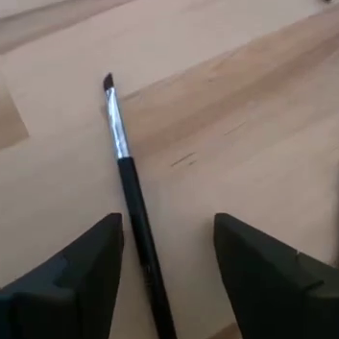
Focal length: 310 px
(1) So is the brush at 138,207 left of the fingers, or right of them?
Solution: left
